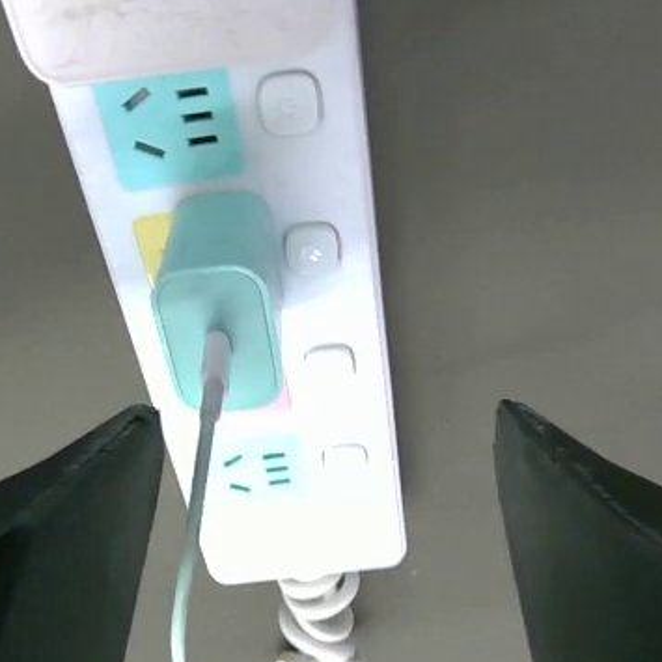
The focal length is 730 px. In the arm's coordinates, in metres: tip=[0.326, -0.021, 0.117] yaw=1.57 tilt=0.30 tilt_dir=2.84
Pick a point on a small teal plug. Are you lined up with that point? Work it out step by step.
Small teal plug: at (219, 280)
Where the gripper would land: (305, 258)
Offset right in the image: about -0.021 m
Offset up in the image: about 0.016 m (measured parallel to the ground, though from here the point appears below the landing spot)
Image right, in the arm's axes = (cos(yaw), sin(yaw)) = (cos(1.57), sin(1.57)) = (0.001, 1.000)
Image up, in the arm's axes = (-sin(yaw), cos(yaw)) = (-1.000, 0.001)
Move = offset right * image right + offset up * image up = -0.021 * (0.001, 1.000) + 0.016 * (-1.000, 0.001) = (-0.016, -0.021) m
Target = tip + move = (0.326, -0.021) + (-0.016, -0.021) = (0.310, -0.042) m
Distance to move = sqrt((-0.016)^2 + (-0.021)^2) = 0.026 m
Lined up (within 0.02 m)? 0.026 >= 0.02, so no
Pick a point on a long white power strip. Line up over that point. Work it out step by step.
Long white power strip: at (263, 120)
Where the gripper would land: (305, 258)
Offset right in the image: about -0.009 m
Offset up in the image: about 0.040 m
Image right, in the arm's axes = (cos(yaw), sin(yaw)) = (cos(1.57), sin(1.57)) = (0.001, 1.000)
Image up, in the arm's axes = (-sin(yaw), cos(yaw)) = (-1.000, 0.001)
Move = offset right * image right + offset up * image up = -0.009 * (0.001, 1.000) + 0.040 * (-1.000, 0.001) = (-0.040, -0.009) m
Target = tip + move = (0.326, -0.021) + (-0.040, -0.009) = (0.286, -0.030) m
Distance to move = sqrt((-0.040)^2 + (-0.009)^2) = 0.041 m
Lined up to begin with (within 0.02 m)? 0.041 >= 0.02, so no
